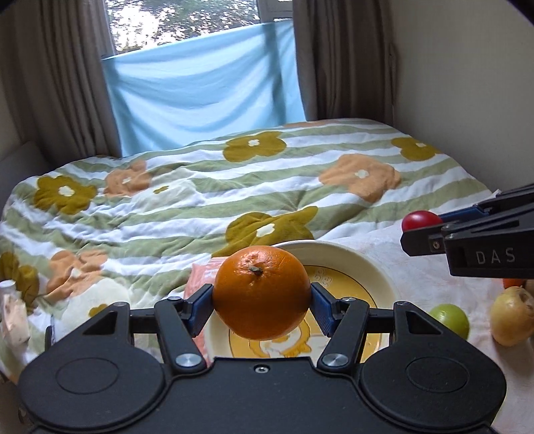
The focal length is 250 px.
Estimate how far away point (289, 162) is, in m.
0.895
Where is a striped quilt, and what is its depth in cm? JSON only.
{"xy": [95, 232], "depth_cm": 75.2}
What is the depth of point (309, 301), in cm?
13.1
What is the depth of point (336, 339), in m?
0.073
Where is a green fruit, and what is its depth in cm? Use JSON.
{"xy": [449, 315], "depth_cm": 18.0}
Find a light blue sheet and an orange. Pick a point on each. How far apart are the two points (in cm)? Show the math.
Light blue sheet: at (216, 85), depth ≈ 122.9 cm
Orange: at (262, 289), depth ≈ 12.1 cm
Offset in the image plane ≈ 90.5 cm
Depth offset = 122.9 − 12.1 = 110.8 cm
Distance = √(offset in the image plane² + depth offset²) = √(90.5² + 110.8²) = 143.1 cm
